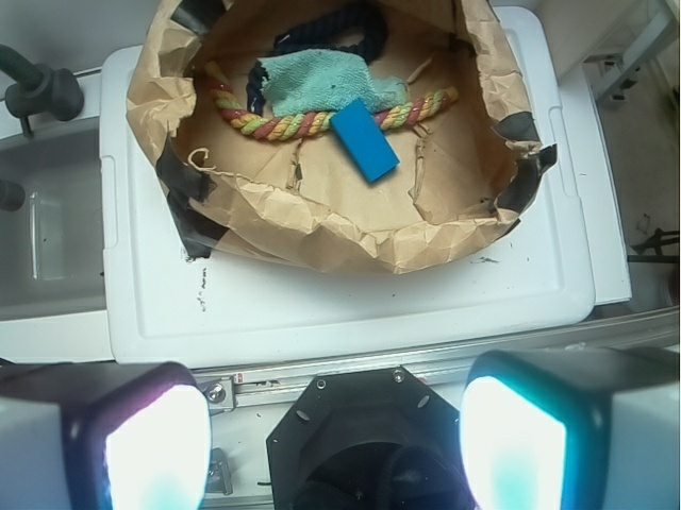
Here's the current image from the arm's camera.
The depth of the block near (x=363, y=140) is 286 millimetres.
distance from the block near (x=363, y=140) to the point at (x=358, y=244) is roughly 136 millimetres
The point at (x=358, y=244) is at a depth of 185 millimetres.
